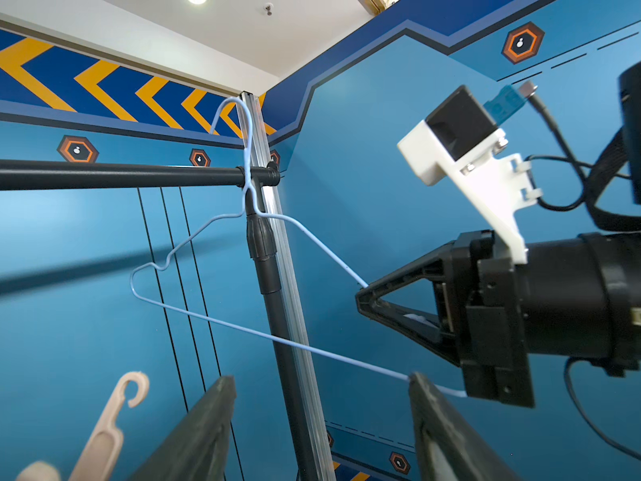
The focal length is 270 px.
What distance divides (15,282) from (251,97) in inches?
21.04

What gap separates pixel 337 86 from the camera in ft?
1.766

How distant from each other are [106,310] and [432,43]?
2.114 feet

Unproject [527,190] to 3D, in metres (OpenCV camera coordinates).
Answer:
(0.126, -0.028, 0.162)

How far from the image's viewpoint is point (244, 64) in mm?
2354

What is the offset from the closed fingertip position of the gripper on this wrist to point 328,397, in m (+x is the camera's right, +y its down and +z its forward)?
(0.019, 0.317, 0.583)

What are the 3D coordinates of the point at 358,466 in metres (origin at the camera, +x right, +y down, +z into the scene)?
(0.092, 0.512, 0.658)

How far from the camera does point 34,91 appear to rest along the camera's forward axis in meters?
0.374

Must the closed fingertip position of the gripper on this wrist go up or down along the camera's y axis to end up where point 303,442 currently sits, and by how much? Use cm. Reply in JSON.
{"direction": "down", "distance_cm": 18.8}

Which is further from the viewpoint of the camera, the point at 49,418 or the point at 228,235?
the point at 228,235

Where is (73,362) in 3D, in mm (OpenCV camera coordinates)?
(-338, 156, 373)

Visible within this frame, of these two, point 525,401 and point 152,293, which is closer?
point 525,401

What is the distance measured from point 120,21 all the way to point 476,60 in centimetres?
214.2

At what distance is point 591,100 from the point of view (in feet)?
1.117

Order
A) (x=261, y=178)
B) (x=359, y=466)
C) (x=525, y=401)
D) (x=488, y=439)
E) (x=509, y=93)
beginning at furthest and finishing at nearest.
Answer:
(x=359, y=466), (x=488, y=439), (x=261, y=178), (x=509, y=93), (x=525, y=401)

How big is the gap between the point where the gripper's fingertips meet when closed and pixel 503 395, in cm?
9.6

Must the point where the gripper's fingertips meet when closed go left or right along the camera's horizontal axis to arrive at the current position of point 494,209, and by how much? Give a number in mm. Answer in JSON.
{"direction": "right", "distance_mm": 93}

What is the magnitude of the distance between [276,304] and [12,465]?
35.1cm

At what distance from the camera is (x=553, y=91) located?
360 mm

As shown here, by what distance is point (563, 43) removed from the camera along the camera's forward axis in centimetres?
34.8

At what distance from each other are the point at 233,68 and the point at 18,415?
8.274 ft

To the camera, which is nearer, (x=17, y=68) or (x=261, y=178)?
(x=261, y=178)

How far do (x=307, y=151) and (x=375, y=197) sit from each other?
18.9 centimetres

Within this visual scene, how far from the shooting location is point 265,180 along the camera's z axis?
0.342 metres

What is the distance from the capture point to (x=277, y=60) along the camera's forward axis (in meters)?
2.380

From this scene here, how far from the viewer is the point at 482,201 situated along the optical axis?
144mm

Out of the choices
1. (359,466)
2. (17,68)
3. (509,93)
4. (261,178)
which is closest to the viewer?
(509,93)
